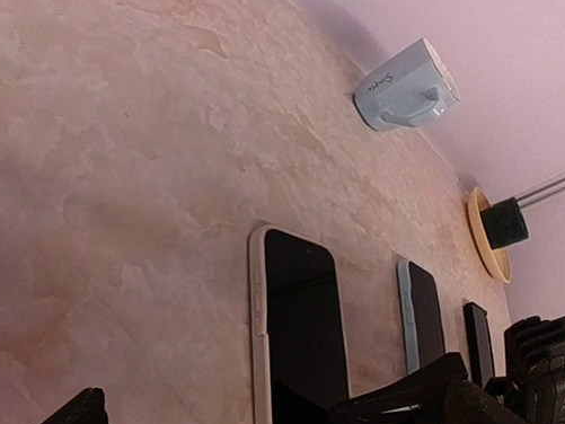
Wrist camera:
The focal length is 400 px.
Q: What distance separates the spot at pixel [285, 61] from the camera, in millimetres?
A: I'd say 375 millimetres.
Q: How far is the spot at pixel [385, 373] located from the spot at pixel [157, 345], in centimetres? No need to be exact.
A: Looks like 20 centimetres.
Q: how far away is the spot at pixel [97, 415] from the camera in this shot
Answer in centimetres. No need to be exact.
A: It's about 9 centimetres away.
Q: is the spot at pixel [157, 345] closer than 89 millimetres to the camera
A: Nope
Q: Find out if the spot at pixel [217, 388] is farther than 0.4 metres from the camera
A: Nope
